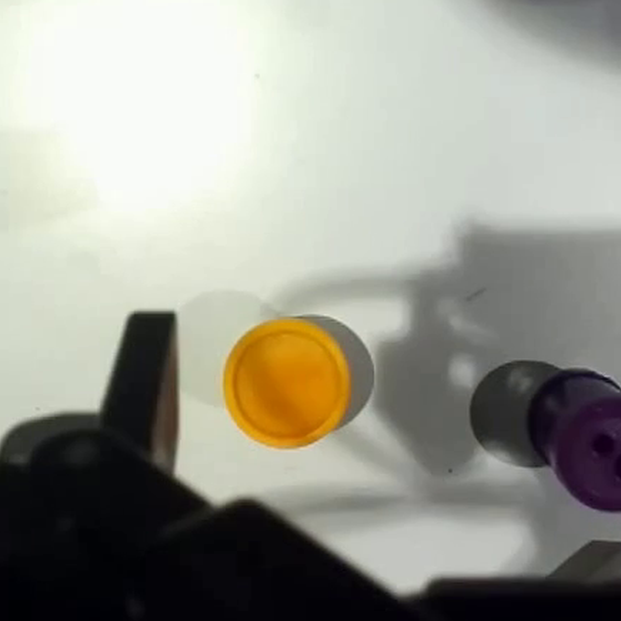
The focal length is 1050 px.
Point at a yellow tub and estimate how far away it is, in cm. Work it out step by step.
Location: (289, 383)
Opposite edges: (286, 319), (286, 447)
Size in the image = 447 − 319 = 128 px
Real size ≈ 4.9 cm
Depth = focal length × real size / size in the image = 1050 × 4.9 / 128 = 40.2 cm
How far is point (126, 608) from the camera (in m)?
0.098
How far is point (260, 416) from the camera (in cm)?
40.4
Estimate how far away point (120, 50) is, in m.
0.457
